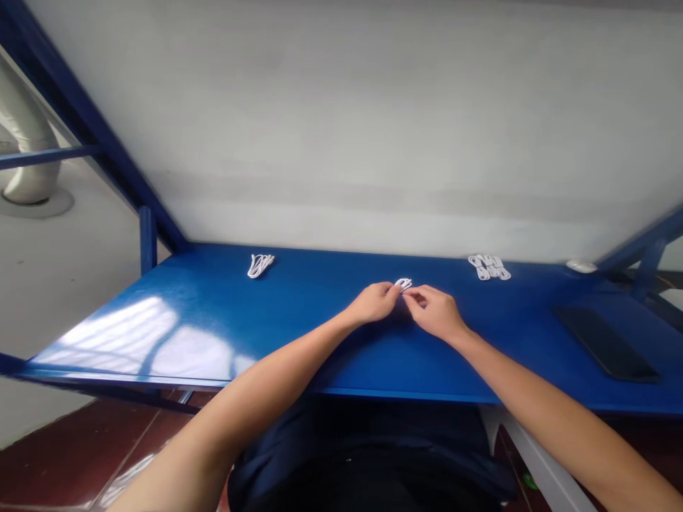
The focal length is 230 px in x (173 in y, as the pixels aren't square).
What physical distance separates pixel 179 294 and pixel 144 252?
193mm

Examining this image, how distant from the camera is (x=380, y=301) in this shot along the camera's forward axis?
0.364 meters

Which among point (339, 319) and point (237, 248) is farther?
point (237, 248)

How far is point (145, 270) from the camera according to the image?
0.583 meters

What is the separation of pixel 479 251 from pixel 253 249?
1.972 feet

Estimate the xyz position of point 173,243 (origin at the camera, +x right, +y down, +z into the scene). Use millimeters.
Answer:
(-442, -42, 629)

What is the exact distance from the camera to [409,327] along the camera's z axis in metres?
0.366

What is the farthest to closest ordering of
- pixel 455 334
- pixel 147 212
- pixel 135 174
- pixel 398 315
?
1. pixel 147 212
2. pixel 135 174
3. pixel 398 315
4. pixel 455 334

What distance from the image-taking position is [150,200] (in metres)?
0.540

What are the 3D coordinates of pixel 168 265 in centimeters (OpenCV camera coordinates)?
(-42.1, 3.1, 58.5)

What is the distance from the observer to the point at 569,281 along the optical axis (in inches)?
21.64

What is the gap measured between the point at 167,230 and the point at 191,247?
79 millimetres

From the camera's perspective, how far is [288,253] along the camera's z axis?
600mm

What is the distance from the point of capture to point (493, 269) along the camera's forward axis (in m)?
0.551

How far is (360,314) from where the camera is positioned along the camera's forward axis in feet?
1.147

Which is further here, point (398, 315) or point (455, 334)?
point (398, 315)

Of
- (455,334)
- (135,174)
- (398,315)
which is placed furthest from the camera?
(135,174)

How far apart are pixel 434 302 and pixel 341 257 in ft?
0.987

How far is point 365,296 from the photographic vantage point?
0.378 m

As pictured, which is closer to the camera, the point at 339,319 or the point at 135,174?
the point at 339,319

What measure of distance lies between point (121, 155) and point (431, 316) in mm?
682

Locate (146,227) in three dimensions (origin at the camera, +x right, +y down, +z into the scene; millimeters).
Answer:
(-453, -89, 561)

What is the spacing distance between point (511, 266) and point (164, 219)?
882mm
